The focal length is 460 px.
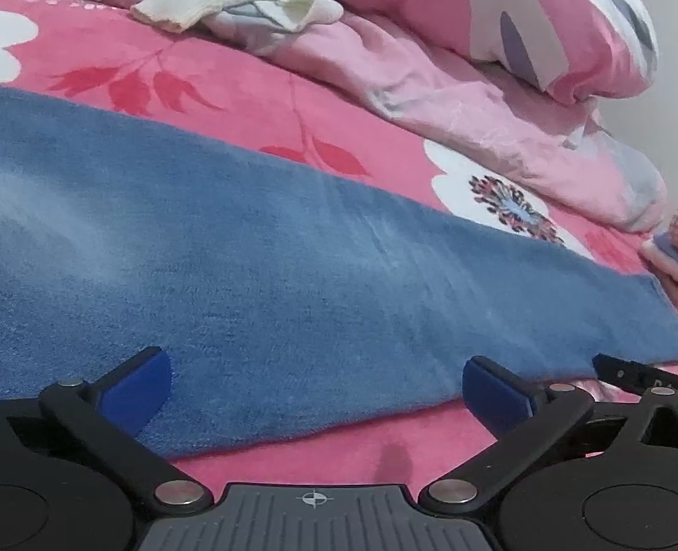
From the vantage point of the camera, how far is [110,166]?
0.207m

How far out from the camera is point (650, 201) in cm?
73.2

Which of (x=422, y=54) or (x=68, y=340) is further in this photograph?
(x=422, y=54)

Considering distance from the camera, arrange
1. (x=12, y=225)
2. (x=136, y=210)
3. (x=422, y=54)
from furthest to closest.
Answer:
(x=422, y=54), (x=136, y=210), (x=12, y=225)

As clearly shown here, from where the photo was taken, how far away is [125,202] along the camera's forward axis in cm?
19.7

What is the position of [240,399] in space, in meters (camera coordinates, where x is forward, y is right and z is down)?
(0.156, -0.034, 0.043)

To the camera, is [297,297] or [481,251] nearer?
[297,297]

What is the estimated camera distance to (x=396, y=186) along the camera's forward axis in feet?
1.267

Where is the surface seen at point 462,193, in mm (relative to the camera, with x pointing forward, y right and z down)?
(446, 123, -80)

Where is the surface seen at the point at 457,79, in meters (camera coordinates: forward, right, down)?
(0.627, 0.177, -0.285)

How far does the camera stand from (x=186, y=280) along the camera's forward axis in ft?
0.603

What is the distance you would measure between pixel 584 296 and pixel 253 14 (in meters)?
0.461

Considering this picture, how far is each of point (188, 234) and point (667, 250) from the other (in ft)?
2.379

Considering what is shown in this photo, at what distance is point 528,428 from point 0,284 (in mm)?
156

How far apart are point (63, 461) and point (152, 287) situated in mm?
118

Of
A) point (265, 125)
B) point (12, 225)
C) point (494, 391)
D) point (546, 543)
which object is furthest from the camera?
point (265, 125)

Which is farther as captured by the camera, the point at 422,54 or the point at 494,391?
the point at 422,54

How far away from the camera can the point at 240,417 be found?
0.151 metres

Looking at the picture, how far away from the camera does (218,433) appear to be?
0.142 m

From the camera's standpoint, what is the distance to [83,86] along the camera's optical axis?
285 mm

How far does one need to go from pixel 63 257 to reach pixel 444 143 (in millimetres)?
456

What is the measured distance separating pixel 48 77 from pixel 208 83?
14.6 cm

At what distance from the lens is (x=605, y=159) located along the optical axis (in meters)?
0.701
